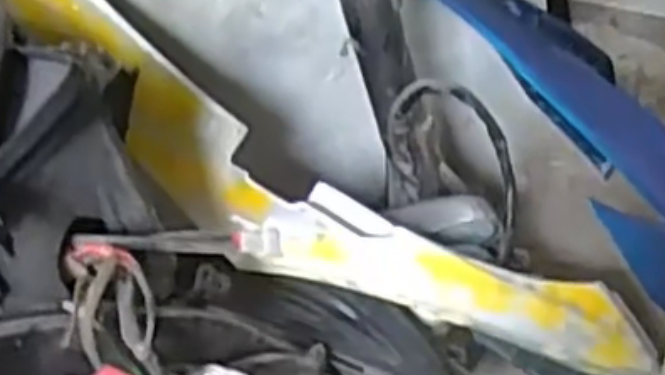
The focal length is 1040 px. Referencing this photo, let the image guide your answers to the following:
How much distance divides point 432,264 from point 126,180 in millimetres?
313

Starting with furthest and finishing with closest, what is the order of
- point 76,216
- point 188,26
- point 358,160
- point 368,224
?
point 358,160 > point 188,26 > point 368,224 > point 76,216

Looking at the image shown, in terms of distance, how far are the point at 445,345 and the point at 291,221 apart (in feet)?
0.613

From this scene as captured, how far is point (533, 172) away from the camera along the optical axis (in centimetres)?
137.2

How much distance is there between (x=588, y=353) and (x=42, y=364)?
0.508 m

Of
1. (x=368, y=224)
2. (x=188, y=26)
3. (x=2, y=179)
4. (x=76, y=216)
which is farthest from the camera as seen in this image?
(x=188, y=26)

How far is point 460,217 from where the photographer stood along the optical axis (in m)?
1.006

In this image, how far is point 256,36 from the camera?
1160 mm

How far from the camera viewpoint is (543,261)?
1.249 m

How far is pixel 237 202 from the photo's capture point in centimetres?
94.5

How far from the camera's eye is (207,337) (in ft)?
2.508

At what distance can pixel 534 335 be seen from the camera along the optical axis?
95.4 centimetres

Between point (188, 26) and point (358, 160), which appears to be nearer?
point (188, 26)

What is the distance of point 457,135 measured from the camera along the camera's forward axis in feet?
4.469

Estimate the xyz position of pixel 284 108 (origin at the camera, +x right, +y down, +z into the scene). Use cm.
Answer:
(-5.5, -9.1, 120.8)

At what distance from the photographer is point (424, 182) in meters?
1.084

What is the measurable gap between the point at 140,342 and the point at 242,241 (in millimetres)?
115

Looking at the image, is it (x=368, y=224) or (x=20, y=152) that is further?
(x=368, y=224)

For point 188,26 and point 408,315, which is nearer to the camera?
point 408,315

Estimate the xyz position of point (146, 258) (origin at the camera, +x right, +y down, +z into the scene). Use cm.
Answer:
(-13.6, 5.2, 78.3)

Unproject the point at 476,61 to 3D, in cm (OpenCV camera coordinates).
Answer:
(18.4, -16.1, 132.0)

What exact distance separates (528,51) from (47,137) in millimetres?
486

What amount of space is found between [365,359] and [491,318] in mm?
124
